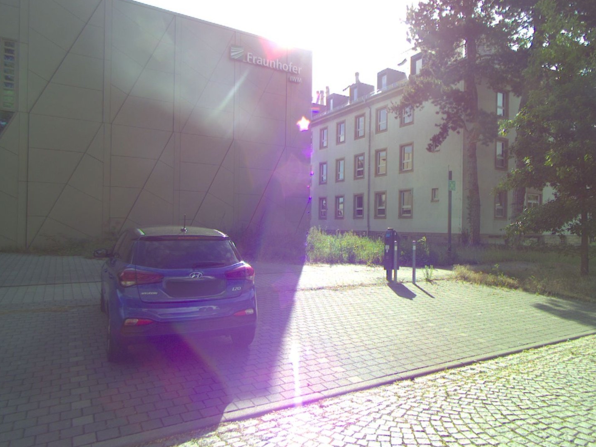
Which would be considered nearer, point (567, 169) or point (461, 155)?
point (567, 169)

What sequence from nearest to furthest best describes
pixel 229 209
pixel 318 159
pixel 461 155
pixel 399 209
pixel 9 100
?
pixel 9 100
pixel 229 209
pixel 461 155
pixel 399 209
pixel 318 159

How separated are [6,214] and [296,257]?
1053 cm

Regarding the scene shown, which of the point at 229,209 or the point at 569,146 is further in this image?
the point at 229,209

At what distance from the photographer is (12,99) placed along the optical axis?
15.0m

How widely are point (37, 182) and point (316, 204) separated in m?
29.6

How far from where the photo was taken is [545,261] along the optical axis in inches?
555

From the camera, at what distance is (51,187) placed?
15.7m

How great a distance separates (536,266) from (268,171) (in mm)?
12191

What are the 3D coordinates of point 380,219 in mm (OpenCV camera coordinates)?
(6913, -338, 33961)

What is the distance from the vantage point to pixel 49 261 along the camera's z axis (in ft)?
38.9

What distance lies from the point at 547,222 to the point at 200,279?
12432 millimetres

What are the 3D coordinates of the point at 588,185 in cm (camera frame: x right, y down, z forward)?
(779, -97, 1078)

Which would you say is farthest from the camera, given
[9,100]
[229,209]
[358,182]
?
[358,182]

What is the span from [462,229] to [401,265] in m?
15.4

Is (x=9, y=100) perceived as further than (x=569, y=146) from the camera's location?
Yes

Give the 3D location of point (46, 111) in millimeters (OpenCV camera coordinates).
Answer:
(-9414, -4040, 15562)

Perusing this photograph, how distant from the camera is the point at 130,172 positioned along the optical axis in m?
17.0

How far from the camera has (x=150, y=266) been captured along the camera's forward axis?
14.8ft

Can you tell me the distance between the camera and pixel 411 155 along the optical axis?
3091 cm

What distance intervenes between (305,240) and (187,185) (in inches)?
235

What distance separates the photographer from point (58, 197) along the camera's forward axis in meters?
15.8

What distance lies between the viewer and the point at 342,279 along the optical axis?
10638mm
